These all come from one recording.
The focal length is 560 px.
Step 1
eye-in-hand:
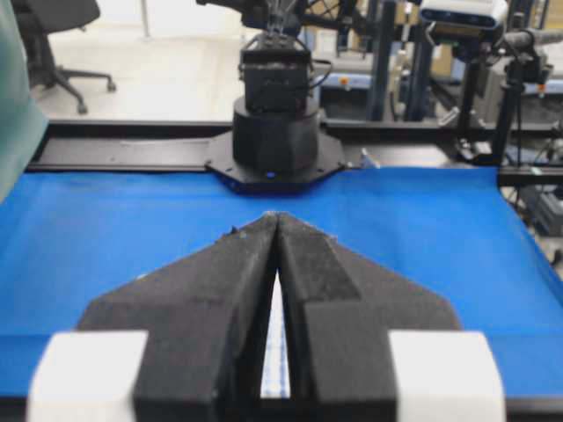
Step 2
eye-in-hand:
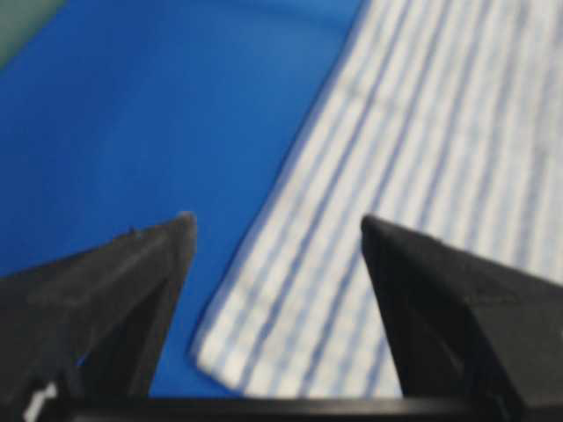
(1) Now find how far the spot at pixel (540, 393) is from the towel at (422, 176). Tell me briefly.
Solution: Roughly 0.25 meters.
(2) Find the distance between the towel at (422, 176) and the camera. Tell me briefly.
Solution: Roughly 0.33 meters from the viewpoint.
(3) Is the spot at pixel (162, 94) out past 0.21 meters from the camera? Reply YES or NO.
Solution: YES
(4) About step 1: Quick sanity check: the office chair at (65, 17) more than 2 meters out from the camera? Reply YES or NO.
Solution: YES
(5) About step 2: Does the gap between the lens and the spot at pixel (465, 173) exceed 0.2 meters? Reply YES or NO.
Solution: YES
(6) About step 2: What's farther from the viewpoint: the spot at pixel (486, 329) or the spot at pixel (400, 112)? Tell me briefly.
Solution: The more distant is the spot at pixel (400, 112).
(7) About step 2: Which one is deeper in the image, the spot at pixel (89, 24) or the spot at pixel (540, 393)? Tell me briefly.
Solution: The spot at pixel (89, 24), by depth.
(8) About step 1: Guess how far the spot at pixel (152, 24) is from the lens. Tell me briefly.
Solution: That's 4.61 meters.
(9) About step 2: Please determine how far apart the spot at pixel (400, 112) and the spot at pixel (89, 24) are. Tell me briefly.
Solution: Looks like 0.23 meters.
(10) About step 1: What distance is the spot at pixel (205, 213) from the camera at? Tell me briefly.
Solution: About 0.73 meters from the camera.
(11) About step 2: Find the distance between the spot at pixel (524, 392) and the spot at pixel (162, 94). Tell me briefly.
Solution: Roughly 0.32 meters.
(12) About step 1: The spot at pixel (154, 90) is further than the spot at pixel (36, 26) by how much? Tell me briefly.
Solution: About 0.76 meters.
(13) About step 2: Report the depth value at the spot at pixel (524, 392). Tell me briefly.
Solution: The depth is 0.09 meters.
